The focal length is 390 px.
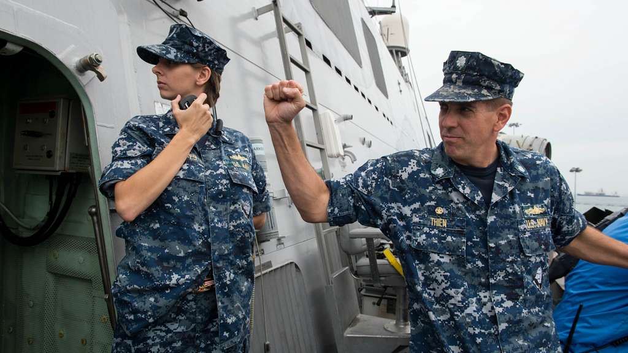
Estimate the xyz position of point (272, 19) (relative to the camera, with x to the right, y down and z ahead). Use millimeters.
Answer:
(-325, -1229, 3072)

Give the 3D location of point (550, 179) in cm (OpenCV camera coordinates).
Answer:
(90, 1, 149)

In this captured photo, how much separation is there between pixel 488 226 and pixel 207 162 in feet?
3.21

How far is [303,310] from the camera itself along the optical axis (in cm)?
224

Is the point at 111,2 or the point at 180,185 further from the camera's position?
the point at 111,2

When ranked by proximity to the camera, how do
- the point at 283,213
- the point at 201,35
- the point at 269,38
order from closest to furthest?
the point at 201,35 → the point at 283,213 → the point at 269,38

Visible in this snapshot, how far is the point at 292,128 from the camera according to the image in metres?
1.21

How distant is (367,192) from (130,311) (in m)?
0.84

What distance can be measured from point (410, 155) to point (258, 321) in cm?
110

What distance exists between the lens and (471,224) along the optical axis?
1354mm

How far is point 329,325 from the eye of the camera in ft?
8.39

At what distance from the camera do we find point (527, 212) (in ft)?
4.58

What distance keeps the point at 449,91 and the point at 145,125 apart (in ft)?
3.49

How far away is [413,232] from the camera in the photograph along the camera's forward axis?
1.38m

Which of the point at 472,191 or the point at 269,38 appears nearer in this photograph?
the point at 472,191

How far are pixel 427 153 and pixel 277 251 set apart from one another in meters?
1.16

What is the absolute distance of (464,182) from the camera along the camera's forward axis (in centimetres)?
139

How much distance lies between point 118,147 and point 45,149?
69cm

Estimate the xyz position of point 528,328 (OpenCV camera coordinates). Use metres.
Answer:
(0.70, 0.50, 1.28)

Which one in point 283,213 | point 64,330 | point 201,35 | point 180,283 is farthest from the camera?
point 283,213

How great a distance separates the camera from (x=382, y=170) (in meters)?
1.45

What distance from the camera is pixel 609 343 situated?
1846 millimetres

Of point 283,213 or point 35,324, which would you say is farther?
point 283,213
